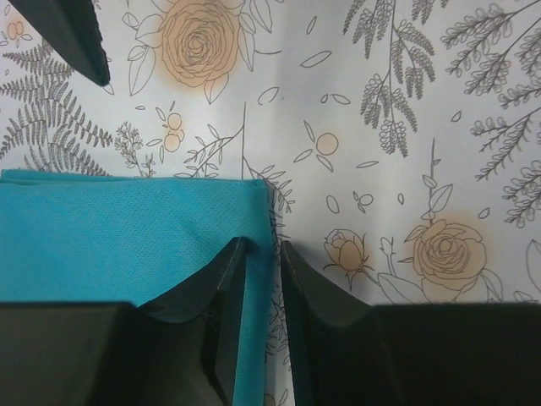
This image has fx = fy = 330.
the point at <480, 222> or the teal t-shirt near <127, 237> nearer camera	The point at <480, 222>
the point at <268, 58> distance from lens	142 millimeters
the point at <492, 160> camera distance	120 millimeters
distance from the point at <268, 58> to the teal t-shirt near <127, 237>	107 millimeters
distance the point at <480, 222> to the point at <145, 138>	155 millimeters
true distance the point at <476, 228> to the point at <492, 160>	26 millimeters
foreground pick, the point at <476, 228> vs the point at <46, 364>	The point at <46, 364>
